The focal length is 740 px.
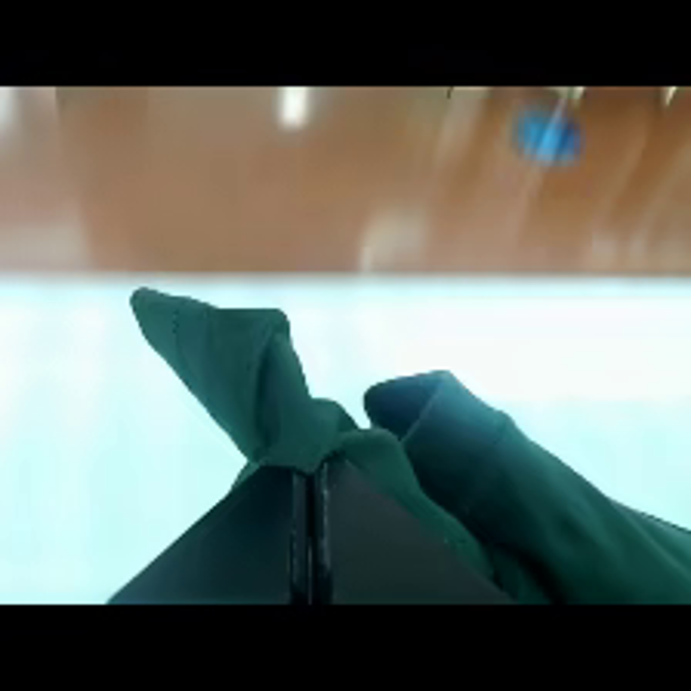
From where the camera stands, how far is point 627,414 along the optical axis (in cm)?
78.2

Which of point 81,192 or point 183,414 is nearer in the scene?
point 183,414

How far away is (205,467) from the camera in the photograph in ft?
2.227

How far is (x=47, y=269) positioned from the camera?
0.825 meters

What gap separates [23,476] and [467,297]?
0.514m

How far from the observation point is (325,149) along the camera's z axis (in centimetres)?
103.2

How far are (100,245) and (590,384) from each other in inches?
22.56

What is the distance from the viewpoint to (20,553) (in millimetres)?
613

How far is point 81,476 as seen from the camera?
661 millimetres

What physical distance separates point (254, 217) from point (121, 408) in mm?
325

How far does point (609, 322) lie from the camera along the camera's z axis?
0.867 metres

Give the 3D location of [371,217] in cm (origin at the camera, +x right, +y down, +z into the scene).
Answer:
(6.3, -17.9, 94.7)

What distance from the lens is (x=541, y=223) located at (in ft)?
3.207

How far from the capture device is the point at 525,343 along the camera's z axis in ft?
2.725

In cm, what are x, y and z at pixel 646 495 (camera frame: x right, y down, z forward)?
(31.4, 13.4, 71.9)

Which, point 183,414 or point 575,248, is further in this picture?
point 575,248

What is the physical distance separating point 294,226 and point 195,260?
0.136m

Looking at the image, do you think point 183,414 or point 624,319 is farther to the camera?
point 624,319

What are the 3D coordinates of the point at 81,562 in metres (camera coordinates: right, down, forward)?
(-0.196, 0.168, 0.605)

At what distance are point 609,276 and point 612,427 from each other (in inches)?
9.44

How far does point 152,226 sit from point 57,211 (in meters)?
0.116
